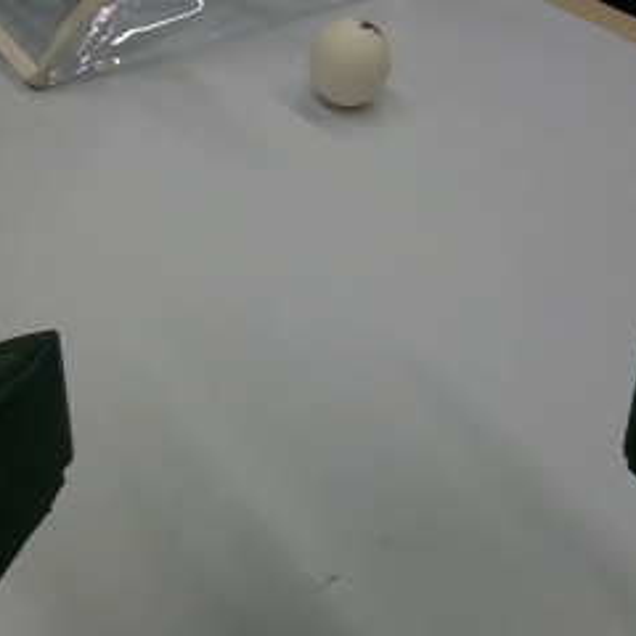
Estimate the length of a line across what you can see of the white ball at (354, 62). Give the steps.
Real size ≈ 3.8 cm
Edge pixels: (311, 62), (390, 62)
Size in pixels = 390 - 311 = 79 px
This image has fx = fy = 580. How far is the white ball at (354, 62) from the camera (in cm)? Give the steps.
Distance = focal length * real size / size in pixels = 580 * 3.8 / 79 = 27.9 cm
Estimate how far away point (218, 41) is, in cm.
32.4
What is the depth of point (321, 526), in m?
0.156
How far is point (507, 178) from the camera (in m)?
0.264
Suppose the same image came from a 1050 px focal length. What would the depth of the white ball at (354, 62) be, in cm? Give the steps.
Distance = focal length * real size / size in pixels = 1050 * 3.8 / 79 = 50.5 cm
